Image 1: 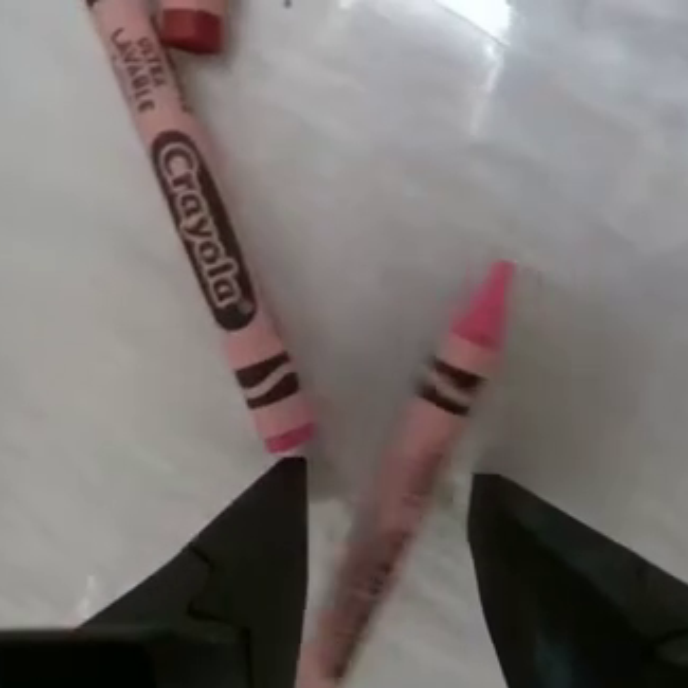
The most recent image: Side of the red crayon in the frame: right.
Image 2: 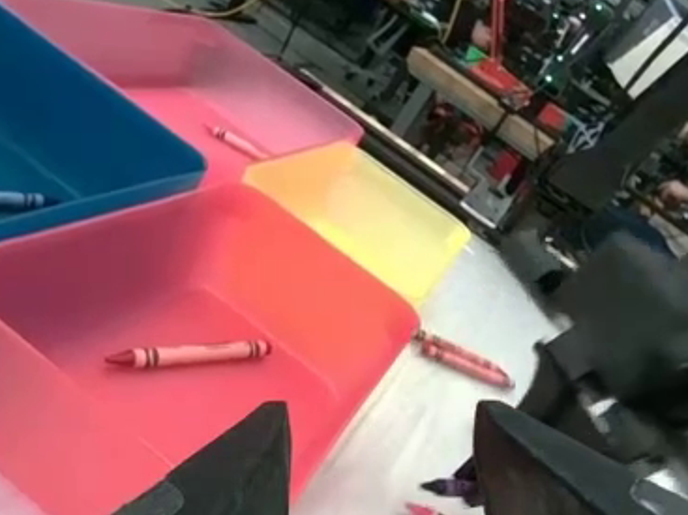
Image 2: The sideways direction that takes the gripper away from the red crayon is right.
